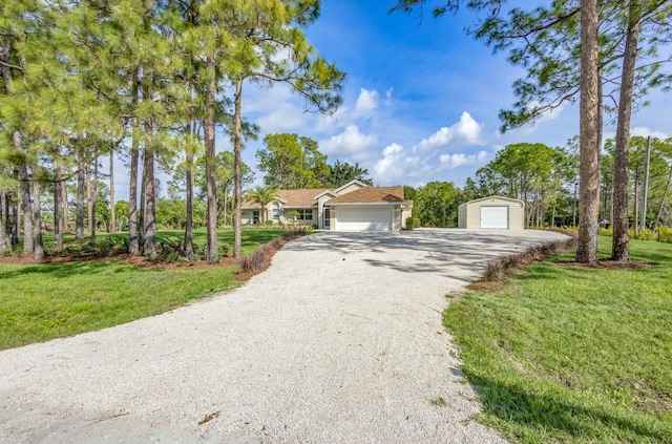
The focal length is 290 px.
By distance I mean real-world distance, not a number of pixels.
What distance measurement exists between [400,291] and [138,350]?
3.79m

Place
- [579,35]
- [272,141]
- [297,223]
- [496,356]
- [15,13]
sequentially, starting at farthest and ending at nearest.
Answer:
1. [272,141]
2. [297,223]
3. [579,35]
4. [15,13]
5. [496,356]

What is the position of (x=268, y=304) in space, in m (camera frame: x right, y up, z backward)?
(-1.05, -1.28, -4.45)

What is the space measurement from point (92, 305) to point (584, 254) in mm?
10050

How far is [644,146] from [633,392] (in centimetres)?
3283

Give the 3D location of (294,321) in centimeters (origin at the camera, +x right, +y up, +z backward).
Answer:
(-53, -129, -371)

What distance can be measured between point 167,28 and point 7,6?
10.9ft

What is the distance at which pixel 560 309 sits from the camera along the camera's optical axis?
3.99 metres

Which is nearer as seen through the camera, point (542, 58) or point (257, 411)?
point (257, 411)

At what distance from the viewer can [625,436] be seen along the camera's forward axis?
173 centimetres

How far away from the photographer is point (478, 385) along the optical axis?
2.25 m

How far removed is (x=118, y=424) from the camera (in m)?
1.90

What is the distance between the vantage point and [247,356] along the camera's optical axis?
9.21 feet

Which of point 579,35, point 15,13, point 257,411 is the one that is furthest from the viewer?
point 579,35

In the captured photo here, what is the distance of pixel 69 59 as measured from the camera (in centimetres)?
502

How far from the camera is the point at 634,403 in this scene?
2143mm

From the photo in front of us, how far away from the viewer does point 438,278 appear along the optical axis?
19.5 ft

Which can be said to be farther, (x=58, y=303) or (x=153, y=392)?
(x=58, y=303)

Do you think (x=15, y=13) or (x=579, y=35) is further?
(x=579, y=35)

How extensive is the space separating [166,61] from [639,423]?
26.0ft

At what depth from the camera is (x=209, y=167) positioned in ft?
23.9

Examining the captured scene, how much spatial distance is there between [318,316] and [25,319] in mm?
4152

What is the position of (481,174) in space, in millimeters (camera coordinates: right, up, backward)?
(18728, 6085, -37094)
